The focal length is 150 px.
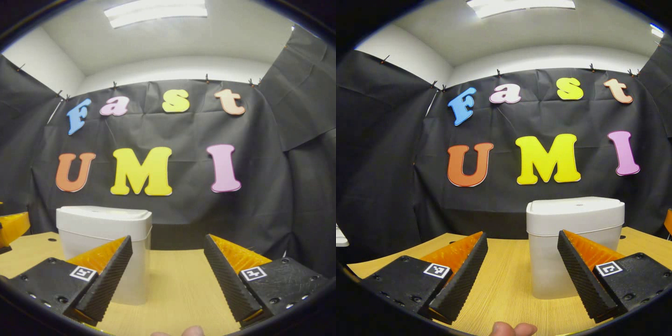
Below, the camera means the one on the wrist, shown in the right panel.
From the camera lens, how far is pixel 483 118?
0.912 m

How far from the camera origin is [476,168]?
32.97 inches

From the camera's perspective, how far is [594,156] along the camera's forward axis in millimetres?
693

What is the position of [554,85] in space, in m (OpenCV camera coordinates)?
(0.317, -0.645, 0.826)

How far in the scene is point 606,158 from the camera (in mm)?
667

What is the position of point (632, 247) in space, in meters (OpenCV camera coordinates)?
(0.469, 0.348, 0.323)

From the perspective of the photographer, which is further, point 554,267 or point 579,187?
point 579,187

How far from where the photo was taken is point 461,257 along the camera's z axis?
91mm

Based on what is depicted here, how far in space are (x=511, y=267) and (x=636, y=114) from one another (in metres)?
1.129

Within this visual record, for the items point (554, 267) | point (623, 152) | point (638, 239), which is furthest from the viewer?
point (623, 152)

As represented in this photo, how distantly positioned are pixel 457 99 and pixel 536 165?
0.839 meters

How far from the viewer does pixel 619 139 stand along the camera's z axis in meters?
0.650

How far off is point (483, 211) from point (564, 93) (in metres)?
0.944

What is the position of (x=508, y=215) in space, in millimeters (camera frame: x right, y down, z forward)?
(18, 273, 725)

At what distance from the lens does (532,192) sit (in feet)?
2.412

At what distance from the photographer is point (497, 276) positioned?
1.098 feet

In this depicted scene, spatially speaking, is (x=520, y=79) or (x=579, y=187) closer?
(x=579, y=187)

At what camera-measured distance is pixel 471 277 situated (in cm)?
8.1

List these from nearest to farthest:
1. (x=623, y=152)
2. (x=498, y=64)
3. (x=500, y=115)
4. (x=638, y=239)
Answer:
1. (x=638, y=239)
2. (x=623, y=152)
3. (x=500, y=115)
4. (x=498, y=64)

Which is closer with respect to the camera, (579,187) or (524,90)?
(579,187)

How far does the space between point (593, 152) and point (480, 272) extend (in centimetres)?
81.1

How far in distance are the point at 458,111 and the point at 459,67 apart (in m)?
1.181

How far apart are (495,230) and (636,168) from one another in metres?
0.875
